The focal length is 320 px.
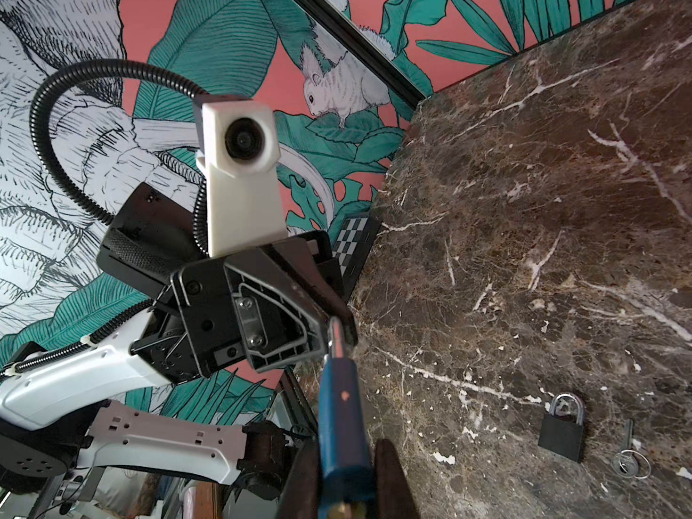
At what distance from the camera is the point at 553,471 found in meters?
0.27

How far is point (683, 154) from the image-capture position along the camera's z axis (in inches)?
11.58

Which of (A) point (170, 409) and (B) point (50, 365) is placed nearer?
(B) point (50, 365)

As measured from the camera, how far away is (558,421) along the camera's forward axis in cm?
27.1

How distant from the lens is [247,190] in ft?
0.59

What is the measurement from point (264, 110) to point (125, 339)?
23.6 cm

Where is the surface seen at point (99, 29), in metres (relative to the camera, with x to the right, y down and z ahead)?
(-0.442, -0.385, 0.583)

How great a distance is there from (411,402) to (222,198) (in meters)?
0.37

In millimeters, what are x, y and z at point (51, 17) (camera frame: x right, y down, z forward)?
(-503, -385, 554)

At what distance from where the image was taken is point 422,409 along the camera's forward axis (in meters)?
0.41

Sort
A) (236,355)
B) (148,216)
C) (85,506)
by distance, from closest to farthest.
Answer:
(236,355), (148,216), (85,506)

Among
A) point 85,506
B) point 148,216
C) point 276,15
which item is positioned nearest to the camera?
point 148,216

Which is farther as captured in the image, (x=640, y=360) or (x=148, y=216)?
(x=640, y=360)

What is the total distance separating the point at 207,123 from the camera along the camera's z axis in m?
0.16

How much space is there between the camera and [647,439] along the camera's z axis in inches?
9.12

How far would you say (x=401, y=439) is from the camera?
1.362 ft

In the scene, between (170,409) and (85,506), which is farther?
(85,506)

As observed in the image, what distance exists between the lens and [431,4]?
596 mm

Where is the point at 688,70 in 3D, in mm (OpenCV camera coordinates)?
(333, -172, 322)

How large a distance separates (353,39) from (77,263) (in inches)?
29.00

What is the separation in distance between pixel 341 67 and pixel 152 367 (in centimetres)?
73.5

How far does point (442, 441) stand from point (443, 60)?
684mm

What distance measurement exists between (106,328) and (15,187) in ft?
1.55
